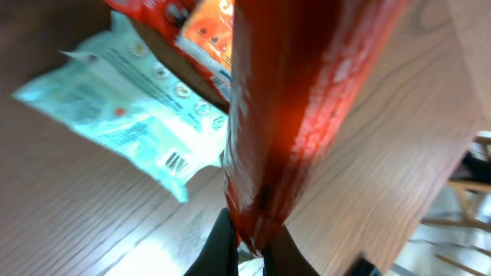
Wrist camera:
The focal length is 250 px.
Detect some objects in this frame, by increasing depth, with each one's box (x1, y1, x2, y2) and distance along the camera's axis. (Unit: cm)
- orange snack wrapper: [176, 0, 233, 85]; 14.7 cm
- light green snack wrapper: [13, 12, 228, 202]; 15.8 cm

